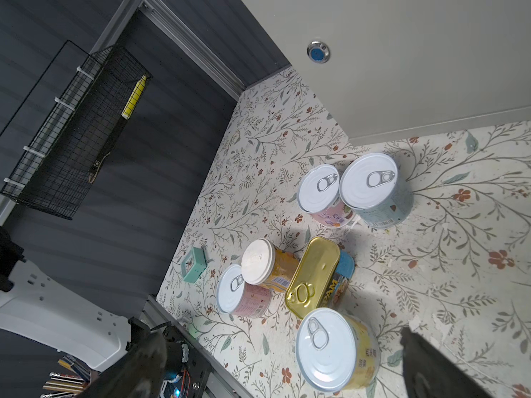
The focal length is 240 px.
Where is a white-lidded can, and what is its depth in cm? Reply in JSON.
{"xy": [241, 298], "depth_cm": 36.9}
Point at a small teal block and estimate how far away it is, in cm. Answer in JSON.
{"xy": [193, 264], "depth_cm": 57.2}
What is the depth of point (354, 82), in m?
0.297
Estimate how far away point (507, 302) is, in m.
0.221
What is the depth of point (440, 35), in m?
0.219
